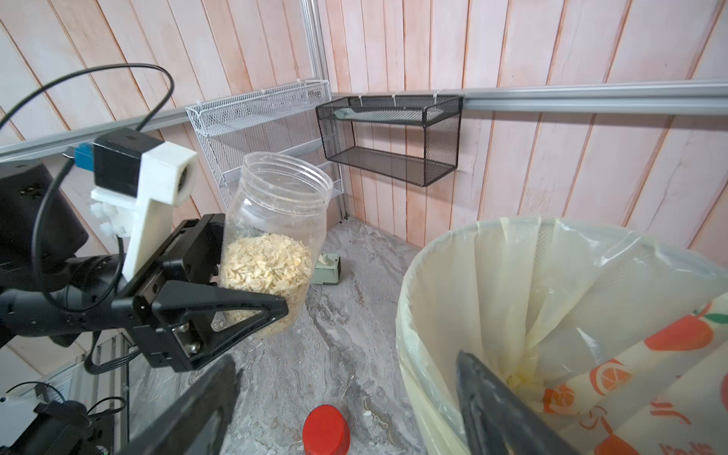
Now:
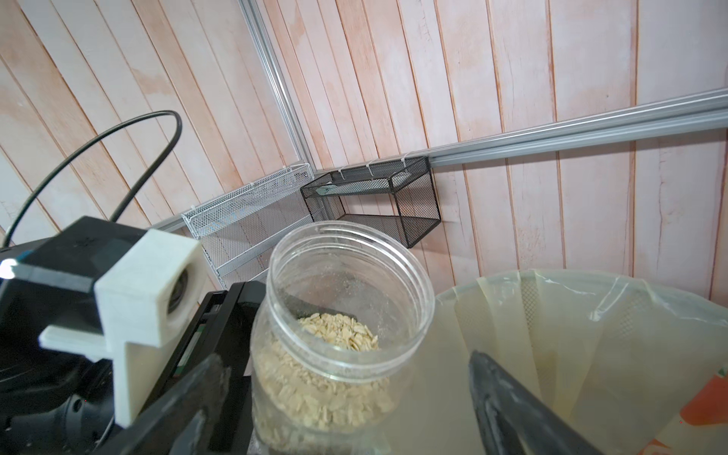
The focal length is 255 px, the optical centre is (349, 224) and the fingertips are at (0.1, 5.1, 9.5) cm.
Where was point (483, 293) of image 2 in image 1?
[503, 231]
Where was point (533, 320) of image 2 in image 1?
[539, 260]
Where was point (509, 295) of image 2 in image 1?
[527, 236]
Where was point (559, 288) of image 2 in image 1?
[574, 235]
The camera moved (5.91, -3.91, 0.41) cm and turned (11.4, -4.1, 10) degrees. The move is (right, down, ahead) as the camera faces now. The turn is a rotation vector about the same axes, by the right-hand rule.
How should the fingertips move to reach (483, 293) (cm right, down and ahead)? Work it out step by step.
In image 1: (503, 231)
Lens distortion: small
Corrected for the turn = (503, 231) rotated by (-11.4, 4.1, -10) degrees = (535, 253)
Shift in x = 535 - 483 = 52 px
Pixels from centre = 535 - 349 = 186 px
Depth = (focal length × move right - pixels from centre × move ahead) / shift = (255 × 5.91 - 186 × 0.41) / 52 = (1507.05 - 76.26) / 52 = 1430.79 / 52 = 27.5 cm
Right of the camera ≈ 14.5 cm
Down from the camera ≈ 7.0 cm
From the fingertips = (right, down, depth) - fingertips = (14.5, 7.0, 27.5) - (0.1, 5.1, 9.5) = (14.4, 1.9, 18.0) cm
Would closing now pinch that exact spot? no
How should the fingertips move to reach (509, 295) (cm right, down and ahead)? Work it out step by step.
In image 1: (527, 236)
Lens distortion: small
Corrected for the turn = (527, 236) rotated by (-11.4, 4.1, -10) degrees = (563, 254)
Shift in x = 563 - 509 = 54 px
Pixels from centre = 563 - 349 = 214 px
Depth = (focal length × move right - pixels from centre × move ahead) / shift = (255 × 5.91 - 214 × 0.41) / 54 = (1507.05 - 87.74) / 54 = 1419.31 / 54 = 26.3 cm
Right of the camera ≈ 16.6 cm
Down from the camera ≈ 6.9 cm
From the fingertips = (right, down, depth) - fingertips = (16.6, 6.9, 26.3) - (0.1, 5.1, 9.5) = (16.5, 1.8, 16.8) cm
Would closing now pinch that exact spot? no
